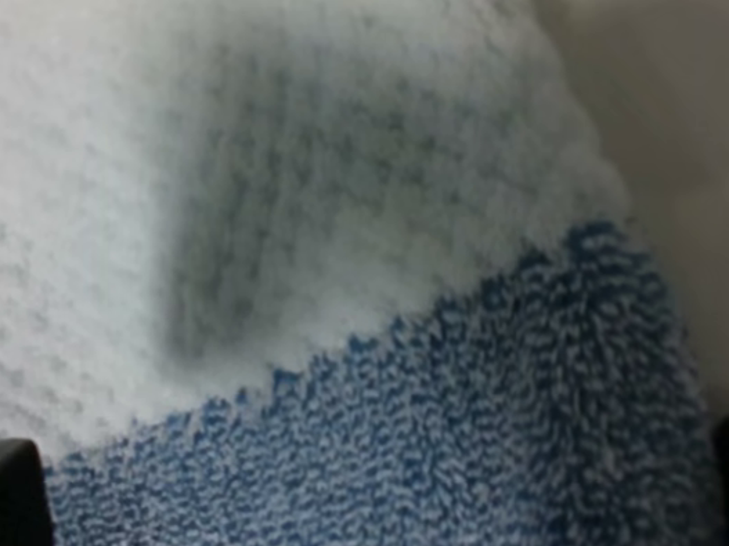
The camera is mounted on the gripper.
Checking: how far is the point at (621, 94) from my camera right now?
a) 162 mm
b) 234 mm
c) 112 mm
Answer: c
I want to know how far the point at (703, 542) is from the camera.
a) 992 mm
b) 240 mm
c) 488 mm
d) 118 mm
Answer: d
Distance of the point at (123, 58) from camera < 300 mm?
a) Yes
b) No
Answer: a
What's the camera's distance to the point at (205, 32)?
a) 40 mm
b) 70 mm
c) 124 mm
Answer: c
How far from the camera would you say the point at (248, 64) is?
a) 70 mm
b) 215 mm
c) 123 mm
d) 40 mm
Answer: c
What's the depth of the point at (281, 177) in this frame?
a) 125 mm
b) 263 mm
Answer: a
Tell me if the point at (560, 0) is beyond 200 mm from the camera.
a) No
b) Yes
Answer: a
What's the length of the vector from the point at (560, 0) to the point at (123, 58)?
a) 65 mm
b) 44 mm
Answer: a
